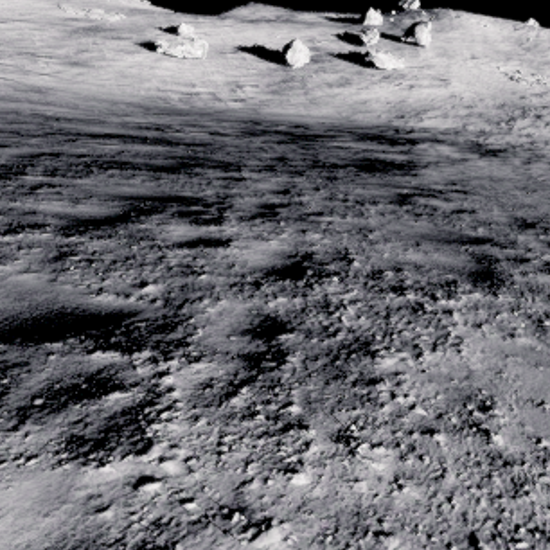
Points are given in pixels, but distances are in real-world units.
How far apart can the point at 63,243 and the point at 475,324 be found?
365cm

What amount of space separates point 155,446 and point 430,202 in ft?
28.2

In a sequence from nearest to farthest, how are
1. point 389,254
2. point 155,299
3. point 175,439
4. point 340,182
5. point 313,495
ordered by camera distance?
point 313,495, point 175,439, point 155,299, point 389,254, point 340,182

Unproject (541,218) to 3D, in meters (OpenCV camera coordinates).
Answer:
(4.87, -1.09, 10.43)

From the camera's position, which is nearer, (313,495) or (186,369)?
(313,495)

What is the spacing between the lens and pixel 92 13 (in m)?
46.9

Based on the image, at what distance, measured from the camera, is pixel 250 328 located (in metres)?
4.12

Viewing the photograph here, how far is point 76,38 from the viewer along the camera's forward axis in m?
38.9

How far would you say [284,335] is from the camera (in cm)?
410

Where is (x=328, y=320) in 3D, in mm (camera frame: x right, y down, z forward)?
(402, 310, 4456)

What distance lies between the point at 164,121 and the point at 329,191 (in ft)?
35.1

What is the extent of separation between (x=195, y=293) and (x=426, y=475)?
227cm

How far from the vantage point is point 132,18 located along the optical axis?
4903cm

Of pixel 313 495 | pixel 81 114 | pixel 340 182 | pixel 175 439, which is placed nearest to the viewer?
pixel 313 495

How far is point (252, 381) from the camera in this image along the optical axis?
11.4 ft

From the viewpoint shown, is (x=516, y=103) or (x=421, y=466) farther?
(x=516, y=103)

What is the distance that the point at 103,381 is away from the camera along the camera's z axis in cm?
322

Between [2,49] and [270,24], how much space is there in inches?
1189

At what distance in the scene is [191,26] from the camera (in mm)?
50166

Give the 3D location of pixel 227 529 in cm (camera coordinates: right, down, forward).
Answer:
(-18, 96, 244)

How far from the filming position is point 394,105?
3696 centimetres

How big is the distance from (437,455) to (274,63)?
4348 cm
